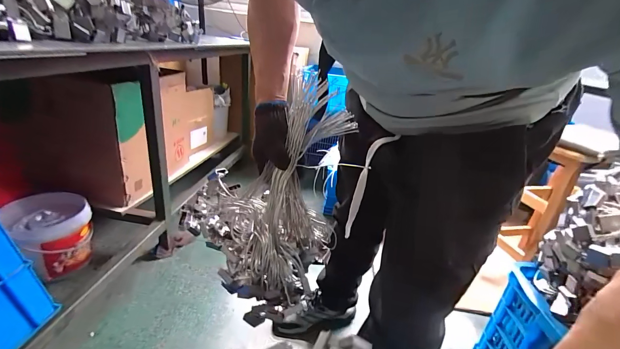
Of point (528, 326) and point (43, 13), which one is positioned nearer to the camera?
point (43, 13)

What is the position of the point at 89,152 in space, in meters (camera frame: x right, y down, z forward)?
(-0.832, -0.084, 1.124)

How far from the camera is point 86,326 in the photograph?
81.4cm

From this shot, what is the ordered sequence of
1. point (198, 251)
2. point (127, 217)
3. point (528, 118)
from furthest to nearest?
point (127, 217) → point (198, 251) → point (528, 118)

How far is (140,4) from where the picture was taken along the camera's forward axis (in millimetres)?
861

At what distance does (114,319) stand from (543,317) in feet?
3.675

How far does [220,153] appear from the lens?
1.792m

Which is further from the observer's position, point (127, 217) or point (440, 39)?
point (127, 217)

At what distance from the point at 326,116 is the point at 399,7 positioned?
30.3cm

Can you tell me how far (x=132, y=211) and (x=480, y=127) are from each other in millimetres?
1146

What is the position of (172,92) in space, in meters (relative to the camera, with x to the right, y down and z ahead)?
(-0.594, -0.356, 1.292)

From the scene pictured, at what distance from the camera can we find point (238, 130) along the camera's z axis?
1.902 metres

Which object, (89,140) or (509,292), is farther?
(89,140)

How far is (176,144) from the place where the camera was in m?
1.327

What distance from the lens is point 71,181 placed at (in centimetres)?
106.9

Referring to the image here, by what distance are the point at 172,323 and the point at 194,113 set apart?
941mm

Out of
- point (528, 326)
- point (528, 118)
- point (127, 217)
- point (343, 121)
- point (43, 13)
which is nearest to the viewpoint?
point (528, 118)

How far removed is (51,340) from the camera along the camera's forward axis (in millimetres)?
696

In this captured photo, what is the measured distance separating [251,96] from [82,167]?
90.5cm

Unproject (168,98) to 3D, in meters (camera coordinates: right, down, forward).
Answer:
(-0.593, -0.319, 1.253)

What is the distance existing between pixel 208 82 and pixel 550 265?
83.04 inches

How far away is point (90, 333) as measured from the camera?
82.9 centimetres

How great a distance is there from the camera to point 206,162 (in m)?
1.665
